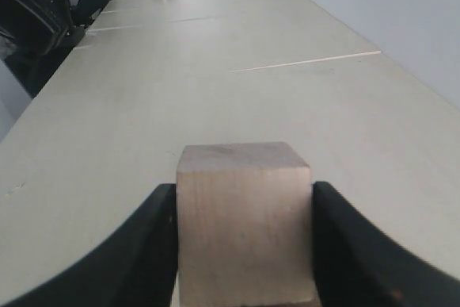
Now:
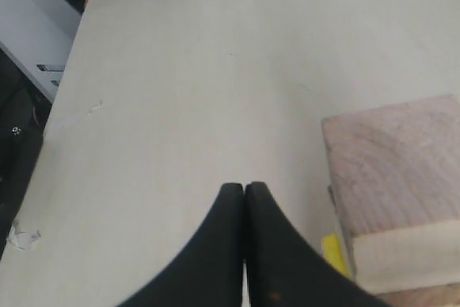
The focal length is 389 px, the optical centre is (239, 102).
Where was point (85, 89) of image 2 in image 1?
[10, 169]
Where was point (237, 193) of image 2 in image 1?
on the gripper
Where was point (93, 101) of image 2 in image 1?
[14, 182]
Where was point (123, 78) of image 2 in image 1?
[53, 163]
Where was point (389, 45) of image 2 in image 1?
[313, 160]
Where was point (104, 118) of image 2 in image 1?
[21, 200]
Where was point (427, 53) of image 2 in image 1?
[345, 171]
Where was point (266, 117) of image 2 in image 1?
hidden
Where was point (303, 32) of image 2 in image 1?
[239, 139]
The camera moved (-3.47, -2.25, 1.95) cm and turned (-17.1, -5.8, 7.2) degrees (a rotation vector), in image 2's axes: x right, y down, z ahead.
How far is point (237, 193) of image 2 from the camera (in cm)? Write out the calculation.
In image 1: it moves with the camera, so can't triangulate
Depth by eye ≈ 10.7 cm
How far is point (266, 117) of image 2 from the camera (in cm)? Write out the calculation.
In image 1: hidden, so can't triangulate
Depth by eye ≈ 44.6 cm
